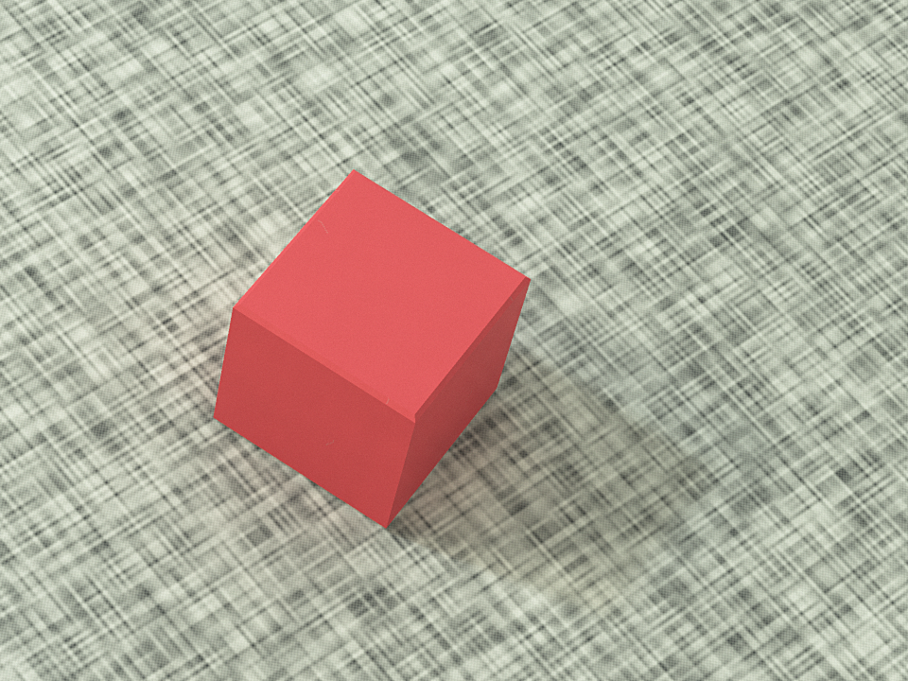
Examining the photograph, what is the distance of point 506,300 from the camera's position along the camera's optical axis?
87.0 centimetres

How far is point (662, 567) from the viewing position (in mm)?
900

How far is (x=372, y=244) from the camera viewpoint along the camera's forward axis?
0.873m

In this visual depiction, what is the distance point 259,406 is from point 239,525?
0.033 metres

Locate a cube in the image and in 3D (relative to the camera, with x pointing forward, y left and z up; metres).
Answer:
[368, 347], at (0.854, 0.023, -0.002)

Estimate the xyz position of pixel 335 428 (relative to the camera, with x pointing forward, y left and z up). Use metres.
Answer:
(0.870, 0.032, -0.024)

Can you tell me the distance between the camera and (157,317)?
36.19 inches

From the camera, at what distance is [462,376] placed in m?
0.867

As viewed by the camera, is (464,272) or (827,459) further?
(827,459)

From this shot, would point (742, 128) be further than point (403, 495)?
Yes

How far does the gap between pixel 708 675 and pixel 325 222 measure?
0.532ft

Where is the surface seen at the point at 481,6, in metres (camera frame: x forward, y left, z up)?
(1.001, -0.009, 0.104)

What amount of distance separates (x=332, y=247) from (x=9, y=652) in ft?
0.452

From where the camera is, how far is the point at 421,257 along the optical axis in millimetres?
873

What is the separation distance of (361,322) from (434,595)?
0.081m

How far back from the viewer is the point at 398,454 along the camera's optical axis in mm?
861

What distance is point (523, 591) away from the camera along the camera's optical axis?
0.889 metres

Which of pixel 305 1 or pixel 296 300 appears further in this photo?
pixel 305 1
